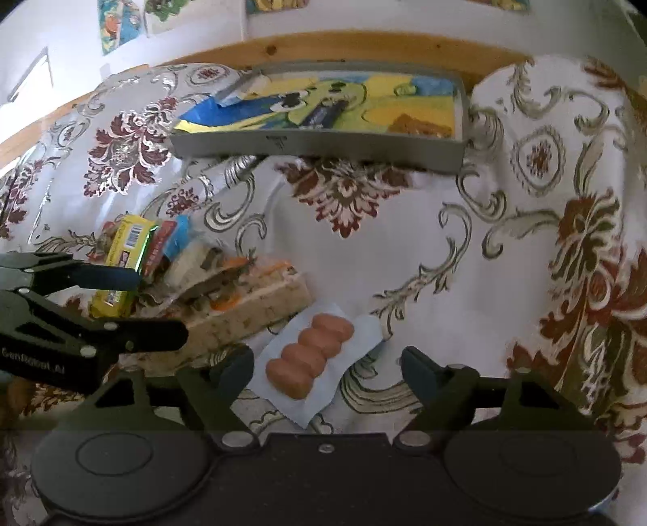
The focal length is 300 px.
the spot at 379,105 distance from viewpoint:
35.3 centimetres.
farther of the spot at 370,332 and the spot at 278,138:
The spot at 278,138.
nearest pick (the spot at 322,151, the spot at 233,329):
The spot at 233,329.
the spot at 510,237 range from camera:
20.2 centimetres.
camera range to the spot at 512,206:
21.4 centimetres.
